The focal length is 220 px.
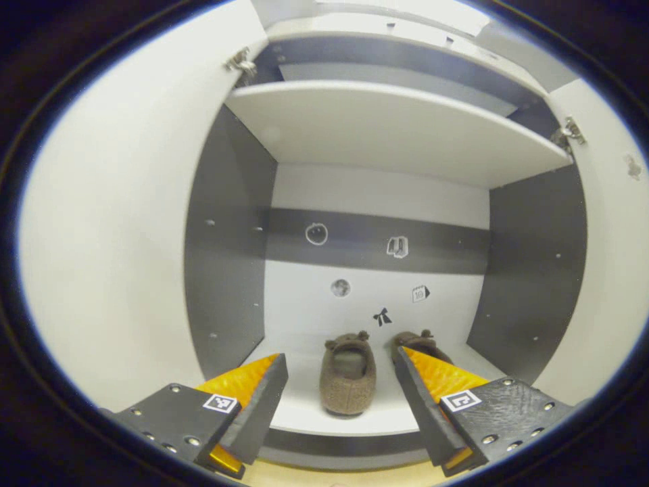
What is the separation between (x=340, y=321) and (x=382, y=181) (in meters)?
0.275

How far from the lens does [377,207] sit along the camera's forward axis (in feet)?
1.091

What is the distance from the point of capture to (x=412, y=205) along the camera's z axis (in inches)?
12.97

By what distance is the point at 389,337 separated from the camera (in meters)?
0.340

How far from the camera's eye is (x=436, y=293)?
0.334 meters

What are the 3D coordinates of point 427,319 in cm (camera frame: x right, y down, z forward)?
(18.6, 15.7, 33.7)

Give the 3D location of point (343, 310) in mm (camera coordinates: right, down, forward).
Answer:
(31, 126, 344)

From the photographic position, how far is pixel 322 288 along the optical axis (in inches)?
13.52

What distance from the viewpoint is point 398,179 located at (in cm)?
32.9

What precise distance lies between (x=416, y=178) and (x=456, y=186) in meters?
0.081

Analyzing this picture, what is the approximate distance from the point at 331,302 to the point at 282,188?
0.749 feet

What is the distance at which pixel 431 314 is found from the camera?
1.104 feet

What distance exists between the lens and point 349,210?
33.5 centimetres

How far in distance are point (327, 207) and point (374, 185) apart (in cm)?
8.6
